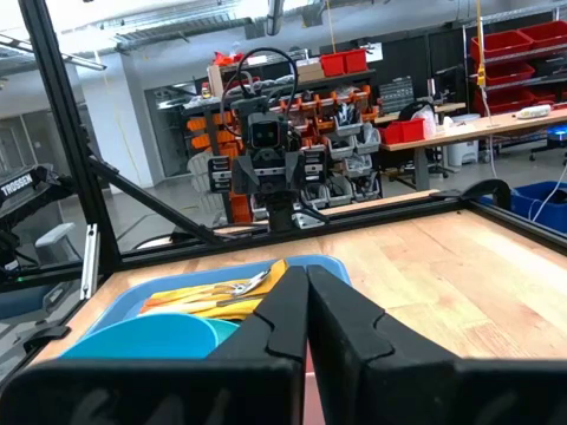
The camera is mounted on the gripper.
The surface at (182, 150) lies at roughly 17.7 feet from the camera.
From the lens, the surface at (252, 149) is about 1.9 feet away.
The camera is separated from the surface at (337, 141) by 7.6 feet.
The surface at (104, 83) has a depth from the camera of 16.6 feet.
The distance from the camera to the surface at (500, 242) is 1.9 feet.
The surface at (245, 208) appears at a camera distance of 9.4 feet.
As the crow flies, the surface at (337, 141) to the surface at (500, 242) is 5.9 feet.
